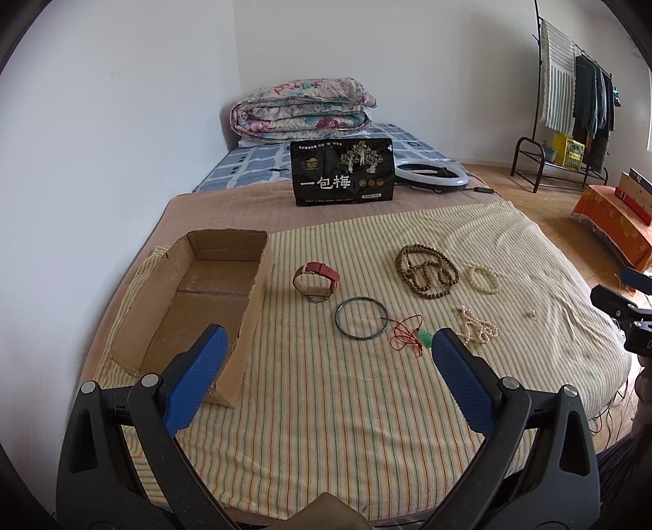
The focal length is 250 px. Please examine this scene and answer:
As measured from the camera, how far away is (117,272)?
1.322 feet

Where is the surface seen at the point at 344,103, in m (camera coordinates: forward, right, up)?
(1.088, 0.088, 0.769)

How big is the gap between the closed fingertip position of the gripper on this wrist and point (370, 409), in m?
0.167

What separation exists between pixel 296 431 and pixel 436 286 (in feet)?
0.921

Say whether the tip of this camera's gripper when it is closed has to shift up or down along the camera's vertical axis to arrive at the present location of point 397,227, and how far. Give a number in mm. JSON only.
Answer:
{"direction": "up", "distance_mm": 94}

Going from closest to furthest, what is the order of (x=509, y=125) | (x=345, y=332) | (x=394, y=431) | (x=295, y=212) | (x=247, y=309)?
(x=394, y=431) → (x=247, y=309) → (x=345, y=332) → (x=295, y=212) → (x=509, y=125)

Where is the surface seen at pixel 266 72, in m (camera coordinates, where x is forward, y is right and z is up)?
(1.295, -0.402, 1.215)

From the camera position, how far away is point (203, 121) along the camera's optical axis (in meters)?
0.848

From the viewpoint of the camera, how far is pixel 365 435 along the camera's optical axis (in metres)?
0.207

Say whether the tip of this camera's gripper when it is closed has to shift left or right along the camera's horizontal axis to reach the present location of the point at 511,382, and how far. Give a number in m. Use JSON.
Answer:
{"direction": "right", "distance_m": 0.064}

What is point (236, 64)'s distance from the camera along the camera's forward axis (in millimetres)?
1192

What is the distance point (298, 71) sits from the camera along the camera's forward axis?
1.319 m

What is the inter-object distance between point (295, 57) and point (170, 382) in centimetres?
180.0

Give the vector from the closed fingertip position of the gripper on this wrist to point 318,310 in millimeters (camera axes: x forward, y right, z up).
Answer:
(209, -12, -38)

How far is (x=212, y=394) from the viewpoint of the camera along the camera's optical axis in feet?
0.645

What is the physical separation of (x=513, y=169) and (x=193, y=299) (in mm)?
2325

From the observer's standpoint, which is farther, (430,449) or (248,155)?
(248,155)

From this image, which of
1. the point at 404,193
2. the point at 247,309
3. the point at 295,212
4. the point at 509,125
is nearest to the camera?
the point at 247,309

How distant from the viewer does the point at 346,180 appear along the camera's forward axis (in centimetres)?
55.3

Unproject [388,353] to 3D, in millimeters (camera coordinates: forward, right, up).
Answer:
(280, 74, -116)

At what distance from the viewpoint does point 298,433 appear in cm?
21.2

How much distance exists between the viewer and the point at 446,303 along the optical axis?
33.1cm

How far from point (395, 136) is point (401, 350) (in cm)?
124.6

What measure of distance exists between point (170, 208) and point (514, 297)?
829 mm

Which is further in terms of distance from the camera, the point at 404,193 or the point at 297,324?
the point at 404,193

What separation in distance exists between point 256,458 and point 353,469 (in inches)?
3.89

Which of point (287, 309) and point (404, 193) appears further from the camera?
point (404, 193)
